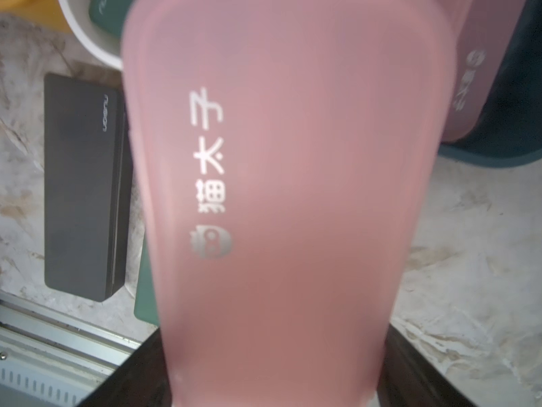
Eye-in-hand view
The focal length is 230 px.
[INFO] which farther the surface at [517, 380] or the surface at [536, 144]: surface at [517, 380]
[INFO] camera depth of the surface at [35, 132] (cm): 24.2
[INFO] the surface at [150, 340]/the surface at [439, 337] closer to camera: surface at [150, 340]
[INFO] the surface at [460, 291] z-depth (cm): 21.9
[INFO] lens-to-surface at [472, 143] distance (cm): 16.8
[INFO] range the surface at [472, 143] to the surface at [517, 380] (cm): 24.2
